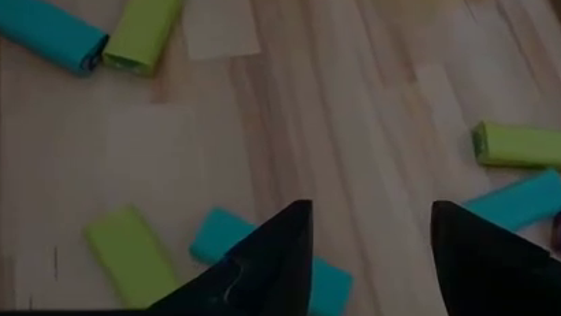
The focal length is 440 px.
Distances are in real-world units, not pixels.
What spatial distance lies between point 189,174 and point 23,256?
7.9 centimetres

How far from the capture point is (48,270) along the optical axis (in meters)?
0.21

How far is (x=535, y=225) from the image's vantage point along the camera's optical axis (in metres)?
0.25

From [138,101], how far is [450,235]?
0.646 feet

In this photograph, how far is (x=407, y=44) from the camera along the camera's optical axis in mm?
285

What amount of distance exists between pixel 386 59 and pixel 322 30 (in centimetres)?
4.5

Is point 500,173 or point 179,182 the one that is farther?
point 500,173

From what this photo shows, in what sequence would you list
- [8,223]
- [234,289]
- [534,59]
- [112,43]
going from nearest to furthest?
[234,289] < [8,223] < [112,43] < [534,59]

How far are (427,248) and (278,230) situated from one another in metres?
0.17

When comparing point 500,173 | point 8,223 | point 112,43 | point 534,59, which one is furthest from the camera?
point 534,59

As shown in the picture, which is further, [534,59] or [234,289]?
[534,59]

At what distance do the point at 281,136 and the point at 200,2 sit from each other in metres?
0.10

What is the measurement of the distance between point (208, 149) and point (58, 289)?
0.09 m

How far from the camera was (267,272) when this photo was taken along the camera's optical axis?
68 millimetres

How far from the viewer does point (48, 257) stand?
212 millimetres

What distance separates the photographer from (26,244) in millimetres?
213

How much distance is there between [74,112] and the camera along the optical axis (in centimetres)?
23.7

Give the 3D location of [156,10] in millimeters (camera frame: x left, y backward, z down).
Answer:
(67, -250, -81)

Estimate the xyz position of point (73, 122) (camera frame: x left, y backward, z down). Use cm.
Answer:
(10.4, -23.5, -1.8)

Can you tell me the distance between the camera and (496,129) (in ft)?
0.84

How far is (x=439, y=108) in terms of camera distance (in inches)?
10.65

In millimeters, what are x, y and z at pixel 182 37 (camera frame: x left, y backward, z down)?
(56, -263, -70)

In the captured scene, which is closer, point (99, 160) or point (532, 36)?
point (99, 160)
